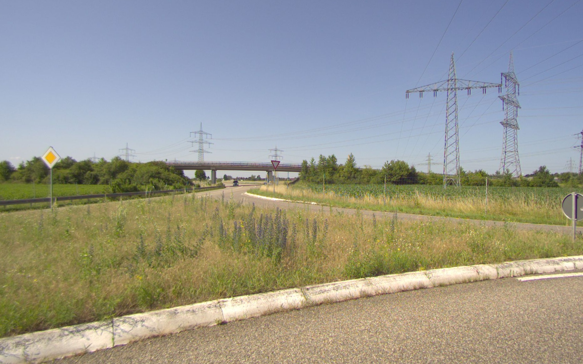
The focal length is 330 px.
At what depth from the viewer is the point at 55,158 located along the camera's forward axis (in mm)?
12094

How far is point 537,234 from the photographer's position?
7.36m

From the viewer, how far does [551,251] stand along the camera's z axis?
6.17m

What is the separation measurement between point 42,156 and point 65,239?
7273 mm

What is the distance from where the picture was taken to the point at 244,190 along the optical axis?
113ft

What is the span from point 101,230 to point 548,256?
8.76 metres

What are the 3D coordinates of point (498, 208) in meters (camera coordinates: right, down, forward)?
(9.80, 1.22, 15.51)

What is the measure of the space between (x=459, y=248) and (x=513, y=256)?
0.96 metres

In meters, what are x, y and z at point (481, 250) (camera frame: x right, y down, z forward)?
(3.34, 1.17, 5.78)

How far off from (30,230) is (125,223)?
1988 millimetres

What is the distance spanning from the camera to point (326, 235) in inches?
253

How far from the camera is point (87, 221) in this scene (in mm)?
8533

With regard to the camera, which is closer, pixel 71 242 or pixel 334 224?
pixel 71 242

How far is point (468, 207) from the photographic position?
53.7 ft

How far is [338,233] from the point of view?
731cm

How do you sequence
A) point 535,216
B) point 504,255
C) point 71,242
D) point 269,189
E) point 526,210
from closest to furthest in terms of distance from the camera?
point 504,255 < point 71,242 < point 535,216 < point 526,210 < point 269,189

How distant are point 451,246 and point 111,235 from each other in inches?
260

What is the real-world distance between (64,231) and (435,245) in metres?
7.54

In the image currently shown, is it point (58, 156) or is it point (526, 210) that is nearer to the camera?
point (58, 156)

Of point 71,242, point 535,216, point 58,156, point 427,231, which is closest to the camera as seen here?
point 71,242

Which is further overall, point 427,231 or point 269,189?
point 269,189

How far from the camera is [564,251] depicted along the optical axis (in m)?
6.38

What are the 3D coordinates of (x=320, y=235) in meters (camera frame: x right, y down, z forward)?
(0.53, 0.95, 6.08)
